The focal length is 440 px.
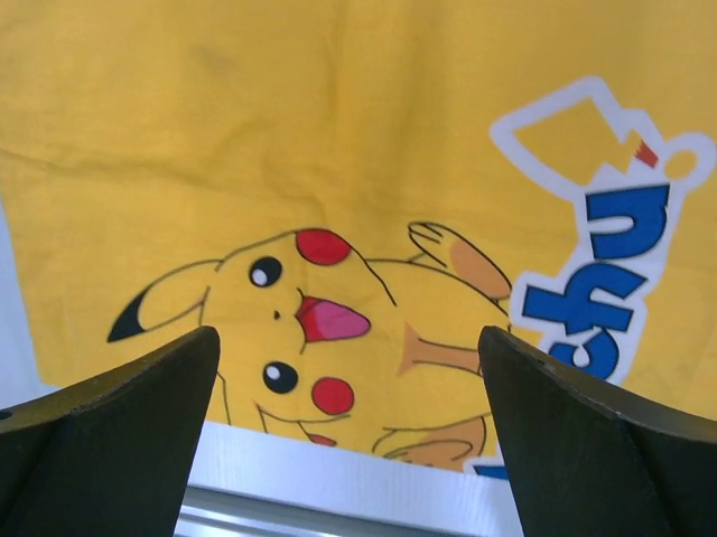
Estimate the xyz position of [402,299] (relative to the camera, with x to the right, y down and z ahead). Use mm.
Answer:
(30, 18, 298)

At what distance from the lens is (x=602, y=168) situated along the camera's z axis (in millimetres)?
250

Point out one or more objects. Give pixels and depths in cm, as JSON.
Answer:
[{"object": "yellow rectangular cloth mat", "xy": [336, 133], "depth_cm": 27.0}]

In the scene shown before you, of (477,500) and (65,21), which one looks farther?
(477,500)

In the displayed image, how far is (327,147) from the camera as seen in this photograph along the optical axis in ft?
0.898

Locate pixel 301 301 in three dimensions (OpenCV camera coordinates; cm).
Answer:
(-4.0, 2.1, 31.3)

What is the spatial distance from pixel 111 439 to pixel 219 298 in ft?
0.814

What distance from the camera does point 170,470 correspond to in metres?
0.110

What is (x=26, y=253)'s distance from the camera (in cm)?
34.5

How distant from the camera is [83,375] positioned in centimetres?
37.8

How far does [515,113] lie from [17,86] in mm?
330

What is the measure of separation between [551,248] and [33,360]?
0.433m

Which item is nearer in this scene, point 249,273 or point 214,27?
point 214,27

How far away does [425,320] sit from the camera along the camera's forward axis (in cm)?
30.0

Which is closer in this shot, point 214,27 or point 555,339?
point 214,27

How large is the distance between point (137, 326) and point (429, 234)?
24.2 centimetres

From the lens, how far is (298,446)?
361mm

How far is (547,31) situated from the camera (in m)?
0.232
